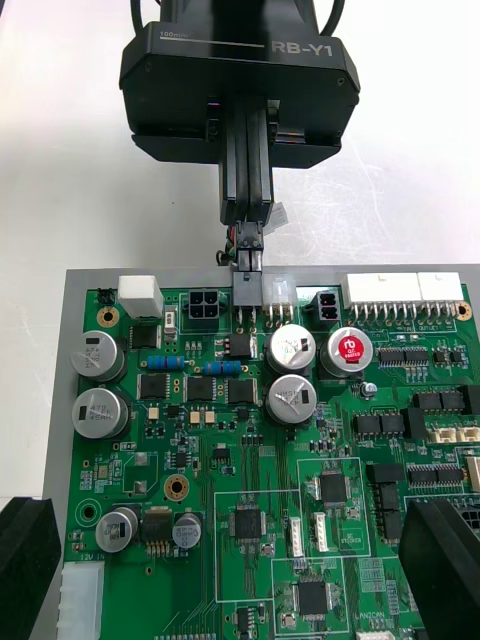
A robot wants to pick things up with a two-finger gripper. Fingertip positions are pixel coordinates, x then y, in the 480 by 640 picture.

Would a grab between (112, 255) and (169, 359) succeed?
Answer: Yes

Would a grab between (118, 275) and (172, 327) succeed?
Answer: Yes

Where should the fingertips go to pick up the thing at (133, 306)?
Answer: [[129, 347], [148, 261]]

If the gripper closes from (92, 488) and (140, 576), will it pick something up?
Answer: Yes

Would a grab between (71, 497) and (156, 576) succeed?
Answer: Yes

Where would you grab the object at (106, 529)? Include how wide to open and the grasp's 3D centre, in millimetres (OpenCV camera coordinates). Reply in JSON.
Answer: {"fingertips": [[106, 479], [131, 581]], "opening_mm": 37, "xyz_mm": [-43, 78, 146]}

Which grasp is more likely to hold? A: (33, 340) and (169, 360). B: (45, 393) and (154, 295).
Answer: A

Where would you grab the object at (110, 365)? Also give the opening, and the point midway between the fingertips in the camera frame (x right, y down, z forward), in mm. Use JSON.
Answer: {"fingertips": [[34, 368], [158, 356]], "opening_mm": 53, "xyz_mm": [-59, 18, 169]}

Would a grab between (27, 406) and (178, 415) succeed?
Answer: Yes

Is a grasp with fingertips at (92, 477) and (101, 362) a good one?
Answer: No

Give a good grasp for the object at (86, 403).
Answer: [[47, 412], [156, 415]]

